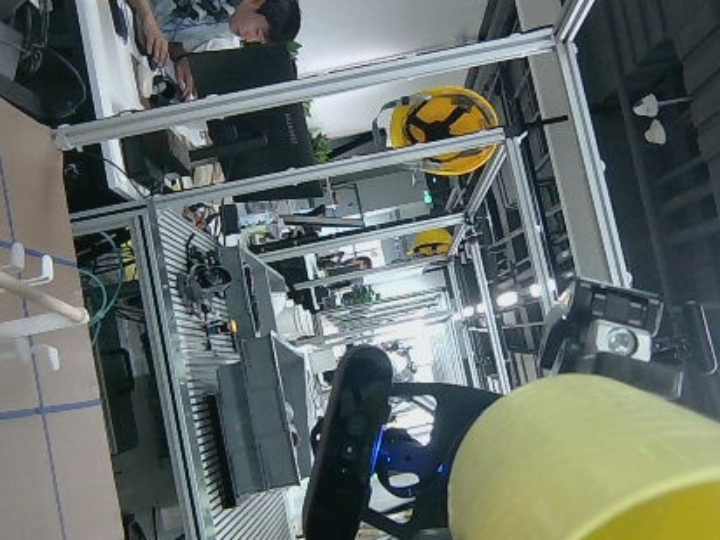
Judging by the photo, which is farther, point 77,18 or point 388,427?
point 77,18

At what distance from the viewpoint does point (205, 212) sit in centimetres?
272.1

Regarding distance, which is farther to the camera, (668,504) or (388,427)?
(388,427)

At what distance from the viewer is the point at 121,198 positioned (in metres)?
2.039

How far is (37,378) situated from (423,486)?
1001 millimetres

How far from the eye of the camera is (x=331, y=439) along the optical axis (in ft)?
1.077

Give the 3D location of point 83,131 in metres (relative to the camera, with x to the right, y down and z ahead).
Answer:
(-0.479, -0.239, 1.435)

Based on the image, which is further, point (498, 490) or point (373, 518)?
point (373, 518)

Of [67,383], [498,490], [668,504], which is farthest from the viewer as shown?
[67,383]

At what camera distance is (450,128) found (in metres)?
2.101

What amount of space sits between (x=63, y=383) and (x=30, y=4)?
614mm

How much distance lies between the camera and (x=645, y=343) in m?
0.220

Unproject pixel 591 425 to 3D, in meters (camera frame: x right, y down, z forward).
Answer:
(0.043, 0.029, 0.149)

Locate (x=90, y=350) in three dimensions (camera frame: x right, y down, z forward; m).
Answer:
(-0.466, 0.139, 1.420)

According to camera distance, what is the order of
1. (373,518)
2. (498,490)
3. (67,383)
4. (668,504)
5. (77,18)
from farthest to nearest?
(77,18)
(67,383)
(373,518)
(668,504)
(498,490)

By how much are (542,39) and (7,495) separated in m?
1.068

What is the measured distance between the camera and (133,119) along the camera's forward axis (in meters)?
1.439

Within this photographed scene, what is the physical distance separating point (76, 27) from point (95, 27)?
0.108 m

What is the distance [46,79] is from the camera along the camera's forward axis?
144.5 centimetres

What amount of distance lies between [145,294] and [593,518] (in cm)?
197.1

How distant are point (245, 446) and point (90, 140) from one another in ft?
3.728

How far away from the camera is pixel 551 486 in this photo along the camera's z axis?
5.13 inches

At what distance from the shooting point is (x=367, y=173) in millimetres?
2535
